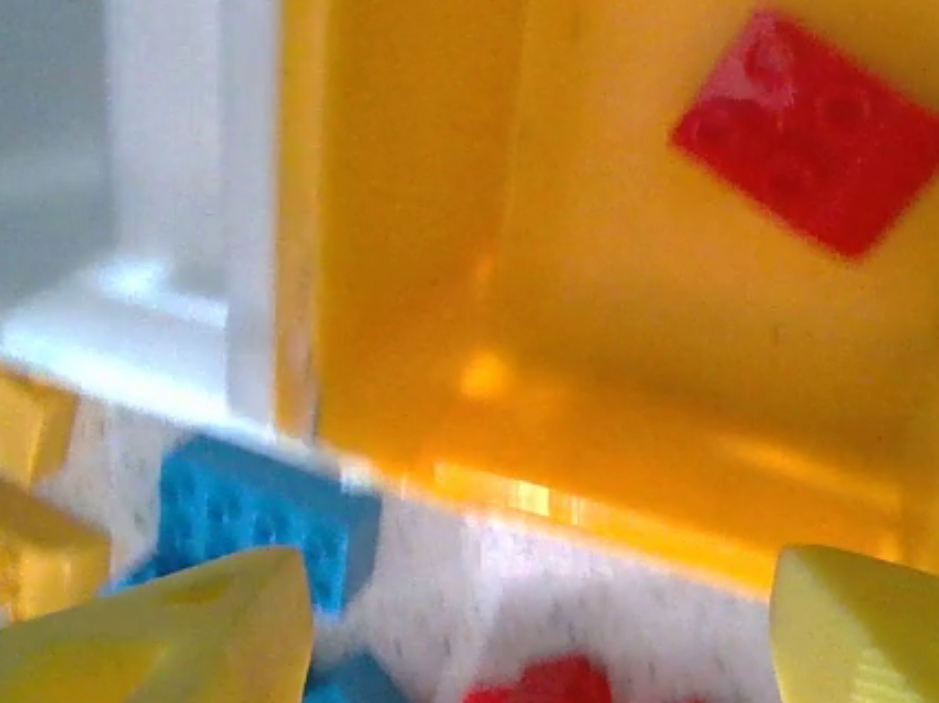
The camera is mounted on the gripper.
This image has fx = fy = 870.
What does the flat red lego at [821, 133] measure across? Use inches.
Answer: I'd put it at 1.3 inches.
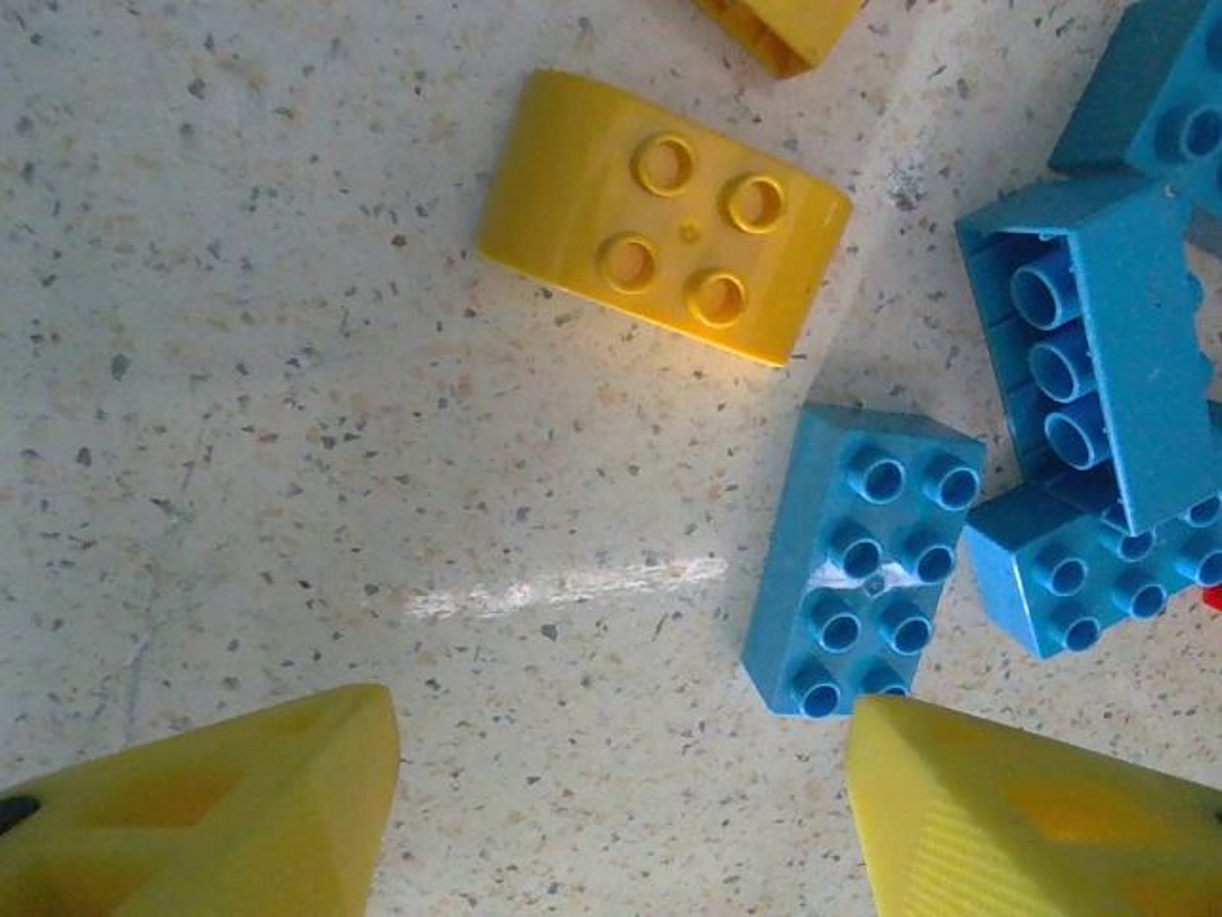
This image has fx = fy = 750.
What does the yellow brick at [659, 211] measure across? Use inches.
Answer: I'd put it at 1.2 inches.
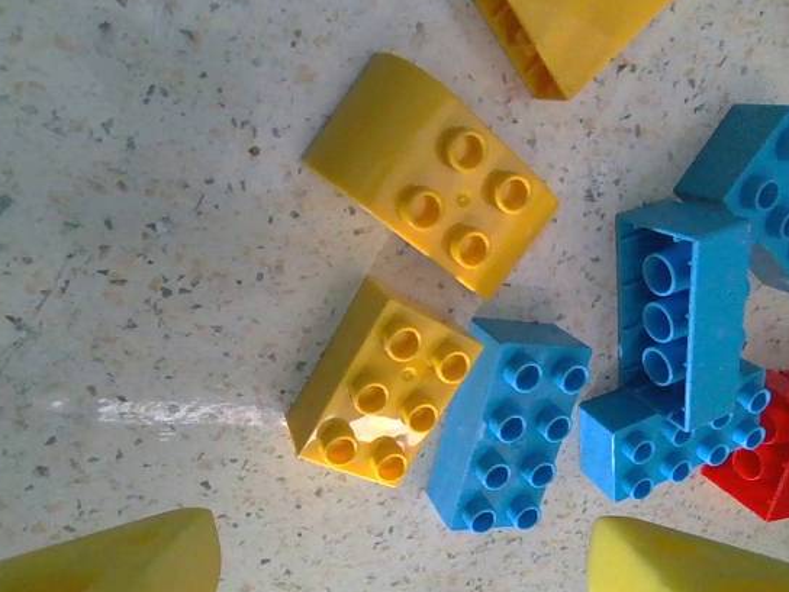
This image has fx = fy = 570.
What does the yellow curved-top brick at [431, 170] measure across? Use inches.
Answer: I'd put it at 1.3 inches.
